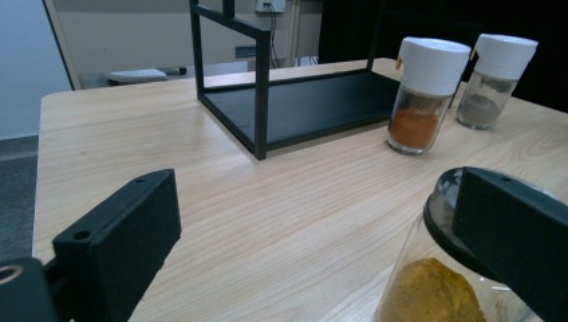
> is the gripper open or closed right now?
it's open, with a wide gap between the two fingers.
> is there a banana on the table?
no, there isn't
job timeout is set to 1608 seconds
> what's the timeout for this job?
1608 seconds
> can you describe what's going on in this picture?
a dark gripper is reaching over a light wood-grain table, with a clear jar of yellowish-brown powder close by on the right. further back are two clear jars with white lids, one holding reddish-orange powder and the other something greyish. a black open-frame rack also sits on the table.
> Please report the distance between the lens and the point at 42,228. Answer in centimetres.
23.4 cm
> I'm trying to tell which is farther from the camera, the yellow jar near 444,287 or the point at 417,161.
the point at 417,161
